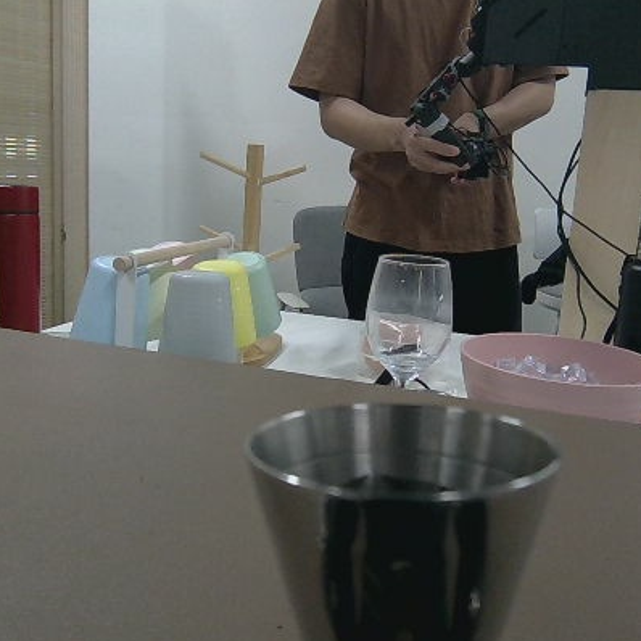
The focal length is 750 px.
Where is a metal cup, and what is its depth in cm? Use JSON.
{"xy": [401, 508], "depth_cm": 12.6}
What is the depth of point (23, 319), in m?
0.850
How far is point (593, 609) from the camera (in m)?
0.305
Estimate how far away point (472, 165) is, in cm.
134.9
